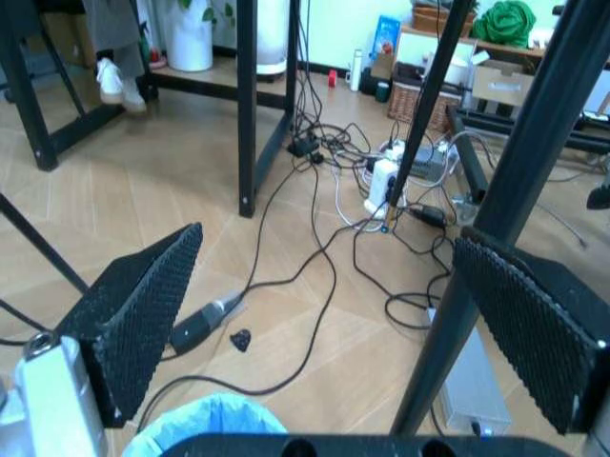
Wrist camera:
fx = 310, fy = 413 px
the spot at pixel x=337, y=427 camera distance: 69.3 cm
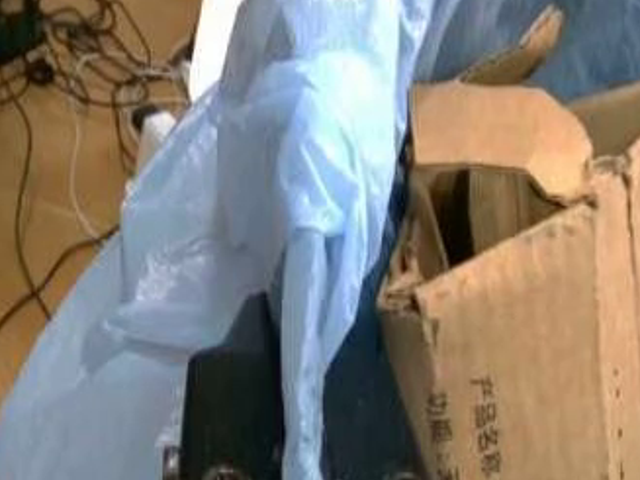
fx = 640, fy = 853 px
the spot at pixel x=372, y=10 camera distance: 13.1 cm
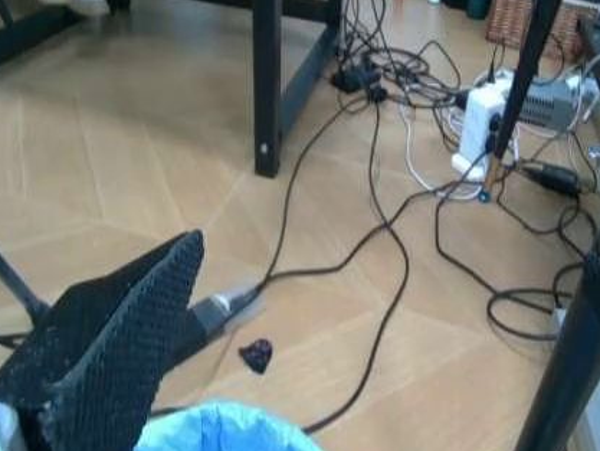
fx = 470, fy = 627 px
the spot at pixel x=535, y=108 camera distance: 139.7 cm
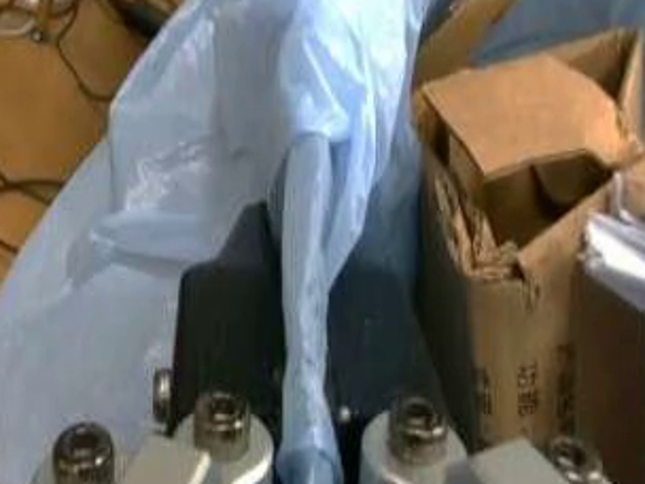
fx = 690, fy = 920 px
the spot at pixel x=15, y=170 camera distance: 107.6 cm
